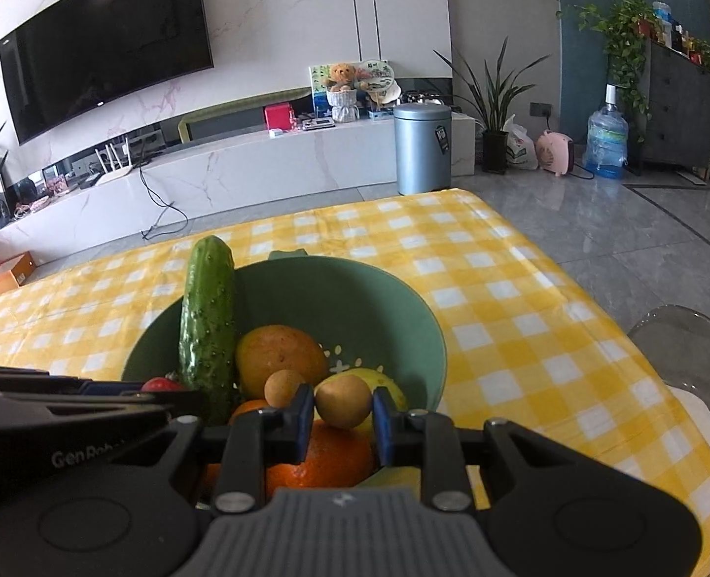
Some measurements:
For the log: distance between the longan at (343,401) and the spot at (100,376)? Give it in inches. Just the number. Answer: 11.8
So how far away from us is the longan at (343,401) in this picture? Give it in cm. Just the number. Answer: 13.3
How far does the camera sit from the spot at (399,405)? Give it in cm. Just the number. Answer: 19.1
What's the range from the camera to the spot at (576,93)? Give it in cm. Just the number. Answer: 180.6
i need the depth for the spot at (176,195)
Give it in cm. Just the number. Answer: 155.3
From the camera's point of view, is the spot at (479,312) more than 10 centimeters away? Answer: yep
